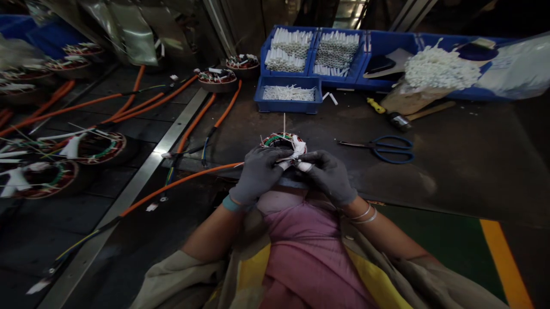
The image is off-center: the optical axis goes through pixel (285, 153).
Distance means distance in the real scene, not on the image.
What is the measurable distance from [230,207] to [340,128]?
1.271ft

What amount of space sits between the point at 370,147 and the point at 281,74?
40.9 centimetres

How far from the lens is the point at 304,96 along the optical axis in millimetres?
442

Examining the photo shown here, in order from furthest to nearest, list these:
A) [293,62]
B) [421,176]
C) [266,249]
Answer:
1. [293,62]
2. [421,176]
3. [266,249]

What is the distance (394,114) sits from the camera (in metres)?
0.401

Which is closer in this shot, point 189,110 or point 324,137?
point 324,137

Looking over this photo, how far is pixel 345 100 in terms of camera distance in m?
0.456

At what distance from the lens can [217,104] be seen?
1.506 feet

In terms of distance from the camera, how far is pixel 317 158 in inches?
10.19

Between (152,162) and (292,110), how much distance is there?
0.451 metres

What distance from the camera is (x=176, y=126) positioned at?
42.1cm

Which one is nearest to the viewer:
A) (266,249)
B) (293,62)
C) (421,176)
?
(266,249)

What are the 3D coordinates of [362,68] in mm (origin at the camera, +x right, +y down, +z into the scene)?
(231, -340, 405)

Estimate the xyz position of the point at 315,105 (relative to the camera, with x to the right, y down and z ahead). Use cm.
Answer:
(9.2, -19.4, 40.8)

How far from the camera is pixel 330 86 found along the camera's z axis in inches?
18.83

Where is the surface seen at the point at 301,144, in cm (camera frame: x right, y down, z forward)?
(3.8, -2.8, 32.2)

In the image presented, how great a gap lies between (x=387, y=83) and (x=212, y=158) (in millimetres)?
631

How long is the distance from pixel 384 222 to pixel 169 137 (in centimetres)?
61.1

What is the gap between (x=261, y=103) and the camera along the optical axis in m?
0.396

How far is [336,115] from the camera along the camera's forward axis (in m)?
0.433

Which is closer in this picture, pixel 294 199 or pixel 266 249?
pixel 266 249

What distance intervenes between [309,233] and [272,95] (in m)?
0.524

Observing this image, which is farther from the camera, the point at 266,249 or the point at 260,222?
the point at 260,222
